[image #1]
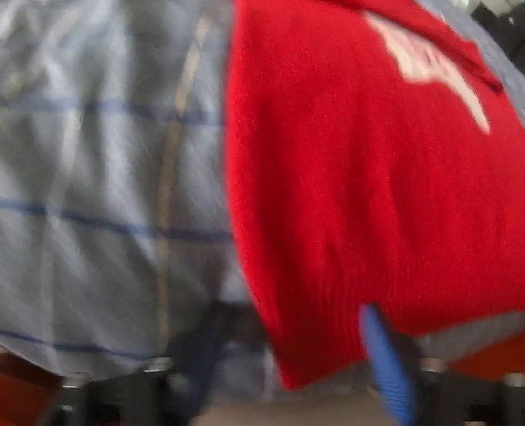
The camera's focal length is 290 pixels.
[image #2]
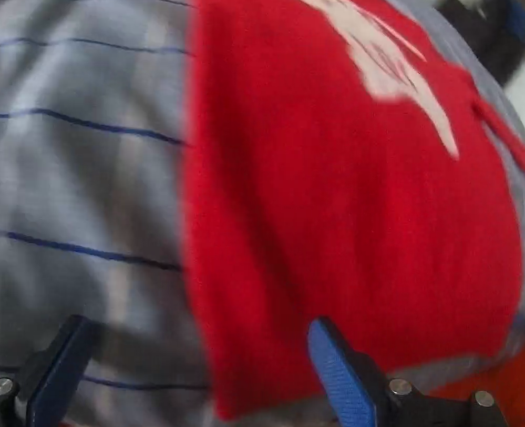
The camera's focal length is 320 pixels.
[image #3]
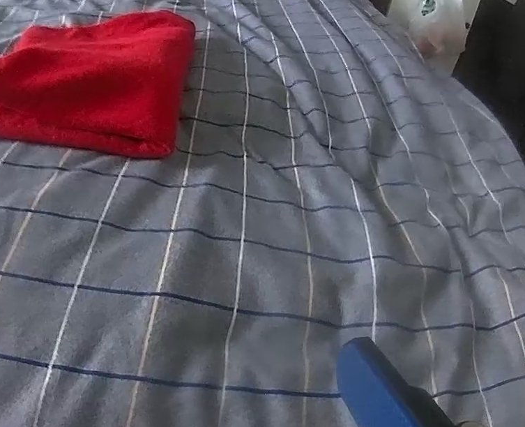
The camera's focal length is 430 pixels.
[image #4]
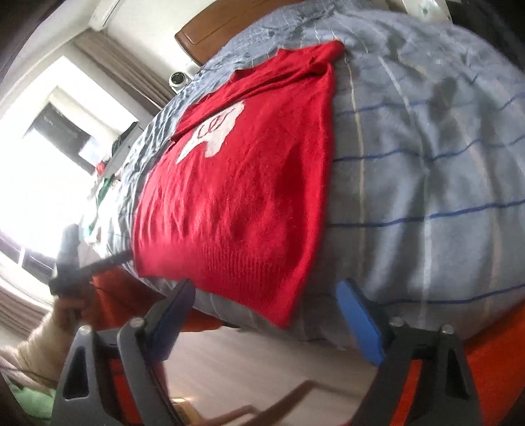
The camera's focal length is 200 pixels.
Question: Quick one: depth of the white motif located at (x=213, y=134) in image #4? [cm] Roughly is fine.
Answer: 26 cm.

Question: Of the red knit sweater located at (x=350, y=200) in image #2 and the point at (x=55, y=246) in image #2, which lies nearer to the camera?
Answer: The point at (x=55, y=246) in image #2.

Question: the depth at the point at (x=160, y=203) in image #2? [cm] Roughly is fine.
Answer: 11 cm.

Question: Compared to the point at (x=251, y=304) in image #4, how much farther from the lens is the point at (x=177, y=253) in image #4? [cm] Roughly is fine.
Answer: 7 cm.

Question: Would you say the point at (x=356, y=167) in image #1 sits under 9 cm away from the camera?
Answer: No.

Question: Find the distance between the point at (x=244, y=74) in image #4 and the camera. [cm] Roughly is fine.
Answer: 38 cm.

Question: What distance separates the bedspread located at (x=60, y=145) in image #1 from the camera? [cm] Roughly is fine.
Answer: 10 cm.

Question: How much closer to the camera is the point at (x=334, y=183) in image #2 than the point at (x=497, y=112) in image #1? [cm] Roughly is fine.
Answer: 8 cm.

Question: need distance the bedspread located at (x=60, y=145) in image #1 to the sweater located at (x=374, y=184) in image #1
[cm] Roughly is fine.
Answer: 14 cm.

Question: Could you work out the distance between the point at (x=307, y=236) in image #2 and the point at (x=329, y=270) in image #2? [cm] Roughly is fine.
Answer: 2 cm.

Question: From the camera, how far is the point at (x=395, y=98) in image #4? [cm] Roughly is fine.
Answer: 13 cm.

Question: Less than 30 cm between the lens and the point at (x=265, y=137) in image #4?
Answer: Yes.

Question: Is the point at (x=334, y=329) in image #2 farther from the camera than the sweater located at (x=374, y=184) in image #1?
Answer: No.

